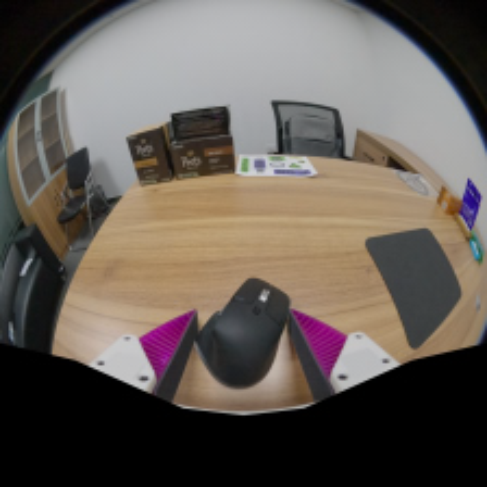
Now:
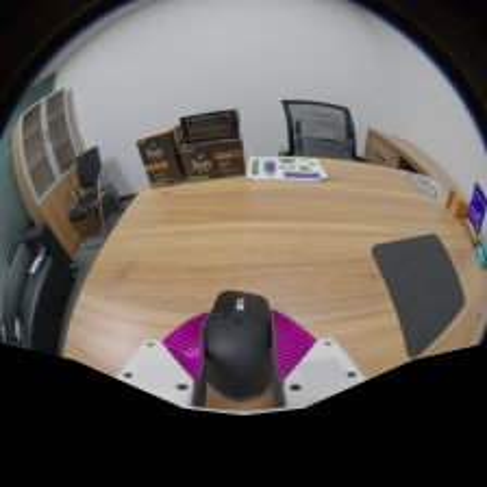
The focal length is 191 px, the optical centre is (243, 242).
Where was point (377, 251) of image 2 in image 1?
[370, 244]
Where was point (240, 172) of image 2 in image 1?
[229, 169]
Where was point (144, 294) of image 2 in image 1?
[132, 291]
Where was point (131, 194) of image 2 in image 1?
[118, 196]
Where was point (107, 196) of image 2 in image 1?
[95, 198]
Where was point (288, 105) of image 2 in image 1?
[277, 106]
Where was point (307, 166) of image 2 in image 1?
[297, 164]
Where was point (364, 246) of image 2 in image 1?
[357, 240]
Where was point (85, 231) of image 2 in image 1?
[74, 233]
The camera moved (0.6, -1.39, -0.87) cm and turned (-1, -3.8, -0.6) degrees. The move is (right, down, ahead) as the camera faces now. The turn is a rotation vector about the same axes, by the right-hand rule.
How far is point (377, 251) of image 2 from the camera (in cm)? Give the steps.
Same point in image 1: (370, 244)
Lens distortion: too large to triangulate
Depth ≈ 25.8 cm
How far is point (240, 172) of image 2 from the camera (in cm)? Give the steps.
Same point in image 1: (229, 169)
Lens distortion: small
Without the rotation = (229, 169) rotated by (1, 3.8, 0.6) degrees = (242, 165)
Disparity in y = 165 − 172 = -7 px, too small to triangulate
Depth ≈ 44.2 cm
